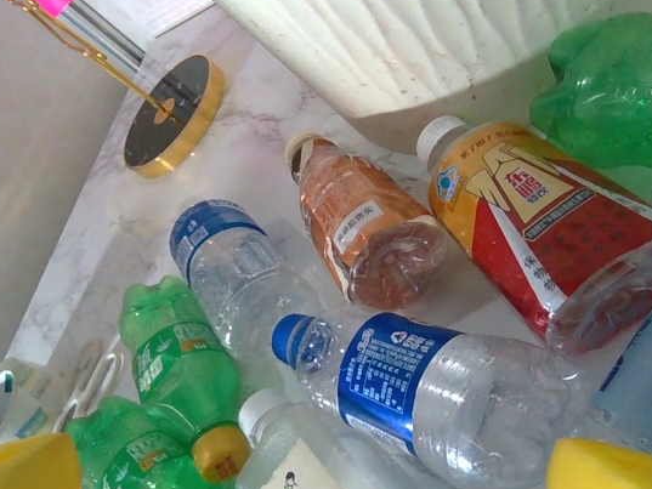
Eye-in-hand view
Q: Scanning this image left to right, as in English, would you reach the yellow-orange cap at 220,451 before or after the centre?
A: before
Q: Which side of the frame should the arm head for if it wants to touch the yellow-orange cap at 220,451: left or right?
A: left
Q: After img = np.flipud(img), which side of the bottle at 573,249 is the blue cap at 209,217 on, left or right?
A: left
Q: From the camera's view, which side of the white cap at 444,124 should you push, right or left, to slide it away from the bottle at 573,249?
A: right
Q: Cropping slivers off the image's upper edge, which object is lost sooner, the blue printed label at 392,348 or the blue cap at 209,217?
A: the blue cap
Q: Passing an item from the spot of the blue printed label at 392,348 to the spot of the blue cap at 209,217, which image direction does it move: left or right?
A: left
